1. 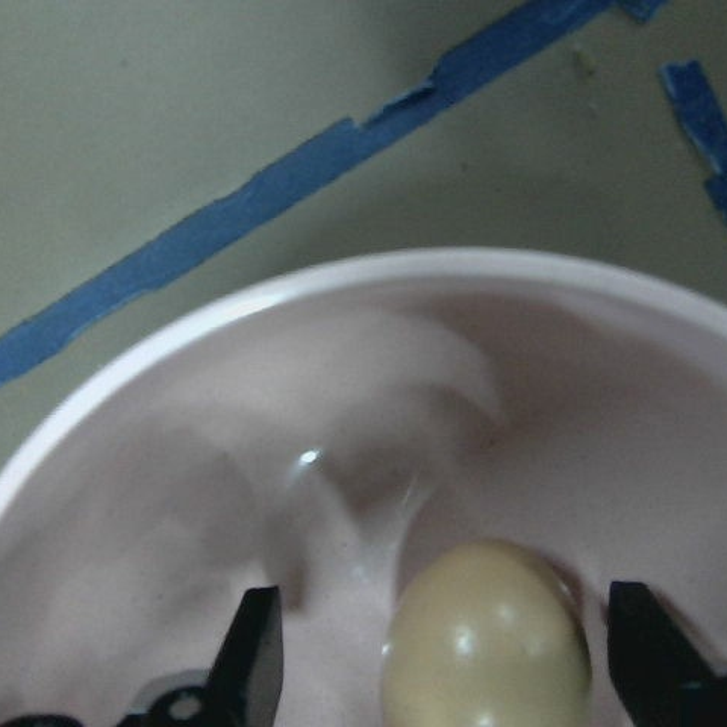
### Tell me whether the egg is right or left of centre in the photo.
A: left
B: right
B

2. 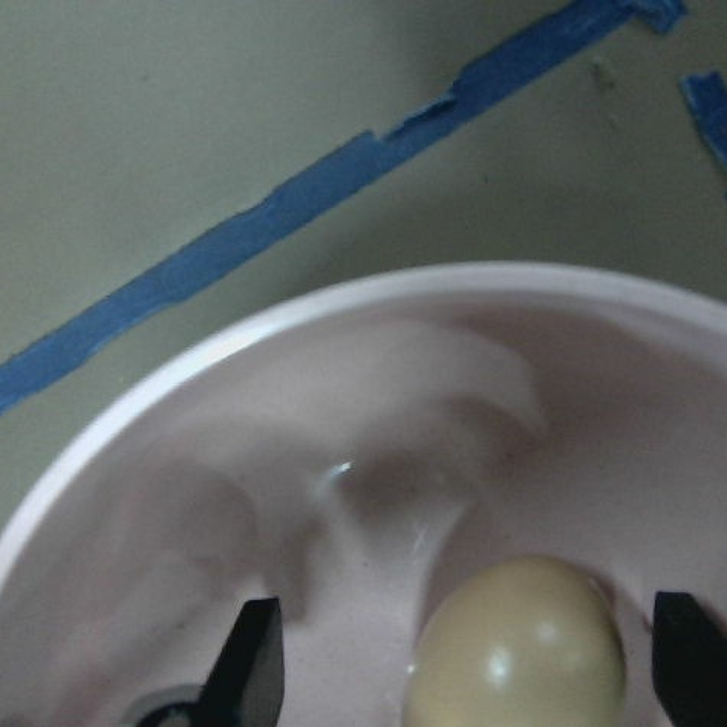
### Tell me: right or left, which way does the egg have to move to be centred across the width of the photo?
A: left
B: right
A

